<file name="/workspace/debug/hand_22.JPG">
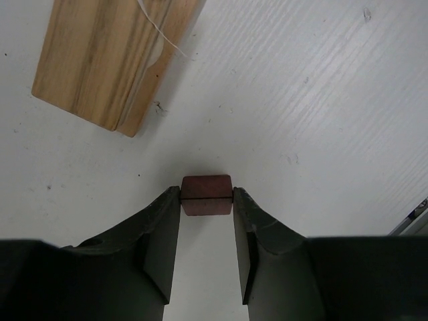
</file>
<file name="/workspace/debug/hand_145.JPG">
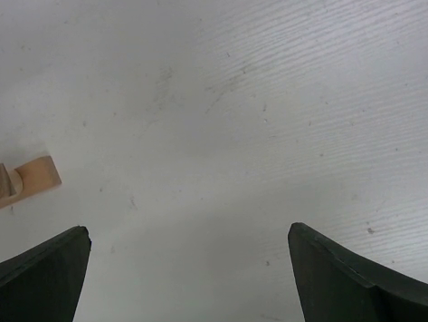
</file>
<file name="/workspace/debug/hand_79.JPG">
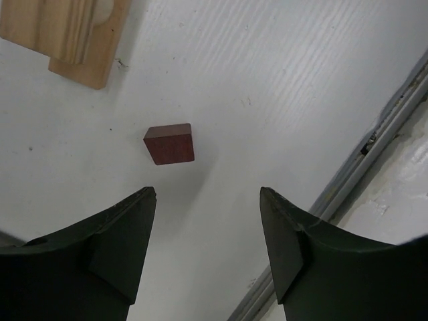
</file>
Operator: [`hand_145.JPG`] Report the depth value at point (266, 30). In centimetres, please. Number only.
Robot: 28.7
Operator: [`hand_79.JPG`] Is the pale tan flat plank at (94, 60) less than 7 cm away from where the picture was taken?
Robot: no
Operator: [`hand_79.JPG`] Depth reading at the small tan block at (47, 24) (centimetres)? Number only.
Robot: 10.4
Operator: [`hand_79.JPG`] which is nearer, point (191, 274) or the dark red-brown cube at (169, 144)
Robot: dark red-brown cube at (169, 144)
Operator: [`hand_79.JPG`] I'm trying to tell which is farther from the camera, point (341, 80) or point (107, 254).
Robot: point (341, 80)
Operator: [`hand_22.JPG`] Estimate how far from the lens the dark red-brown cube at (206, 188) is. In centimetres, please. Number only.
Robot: 14.7
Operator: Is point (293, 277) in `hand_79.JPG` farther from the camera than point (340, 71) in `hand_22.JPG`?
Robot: no
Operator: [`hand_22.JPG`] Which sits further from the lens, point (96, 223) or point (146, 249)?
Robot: point (96, 223)
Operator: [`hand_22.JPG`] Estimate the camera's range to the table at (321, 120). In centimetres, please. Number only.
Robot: 15.2
